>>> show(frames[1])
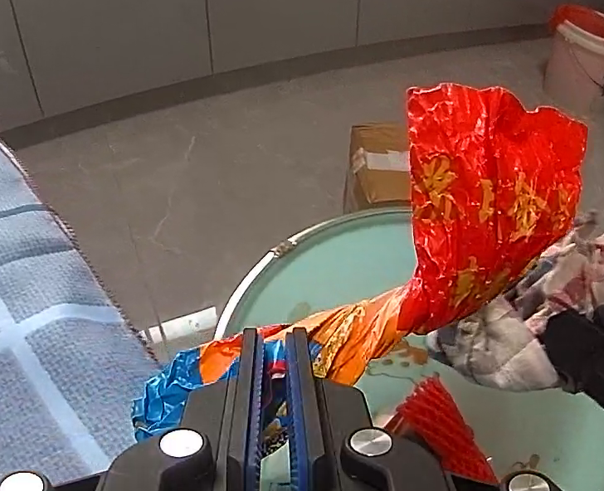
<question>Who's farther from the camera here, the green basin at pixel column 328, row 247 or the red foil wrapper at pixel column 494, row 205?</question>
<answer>The green basin</answer>
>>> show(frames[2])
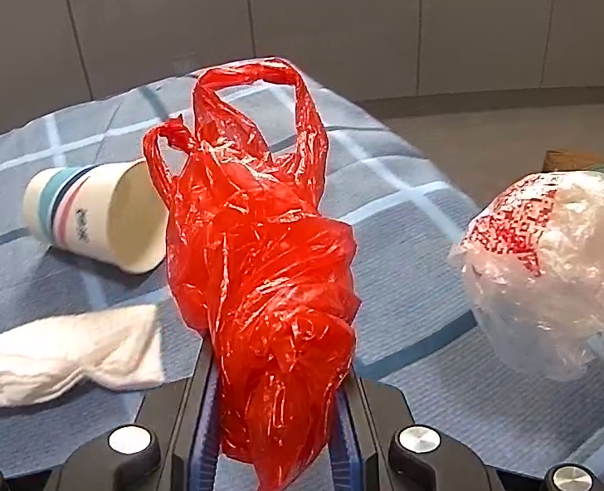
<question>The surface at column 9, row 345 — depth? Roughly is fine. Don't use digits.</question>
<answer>Nine inches</answer>
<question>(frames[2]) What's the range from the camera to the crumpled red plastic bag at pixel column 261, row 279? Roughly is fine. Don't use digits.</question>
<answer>Four inches</answer>
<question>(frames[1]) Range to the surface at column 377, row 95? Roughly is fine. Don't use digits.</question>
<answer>Fifty-one inches</answer>
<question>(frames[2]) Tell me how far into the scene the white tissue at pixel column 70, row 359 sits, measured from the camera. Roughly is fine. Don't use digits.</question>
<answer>Nine inches</answer>
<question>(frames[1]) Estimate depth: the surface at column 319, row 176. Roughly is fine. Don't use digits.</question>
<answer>Forty-two inches</answer>
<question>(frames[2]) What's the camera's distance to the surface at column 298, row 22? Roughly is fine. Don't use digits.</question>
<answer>Forty-five inches</answer>
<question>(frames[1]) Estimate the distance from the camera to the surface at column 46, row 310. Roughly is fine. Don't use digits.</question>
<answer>Nine inches</answer>
